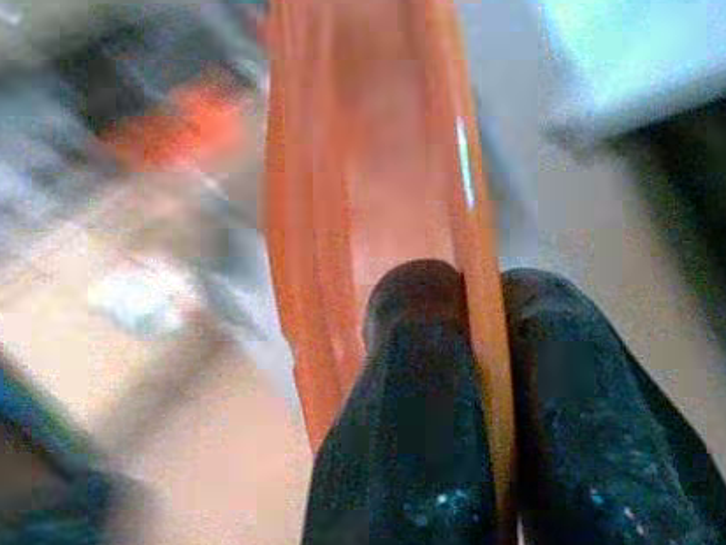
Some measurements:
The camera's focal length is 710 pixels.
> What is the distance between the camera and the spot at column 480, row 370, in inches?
approximately 2.7 in
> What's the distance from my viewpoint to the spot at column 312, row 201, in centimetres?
approximately 17.9 cm
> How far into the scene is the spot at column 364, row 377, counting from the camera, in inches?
approximately 2.7 in
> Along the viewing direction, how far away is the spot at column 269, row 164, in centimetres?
approximately 19.7 cm
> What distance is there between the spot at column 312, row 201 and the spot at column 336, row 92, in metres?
approximately 0.032 m
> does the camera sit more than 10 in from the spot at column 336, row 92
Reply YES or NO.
NO
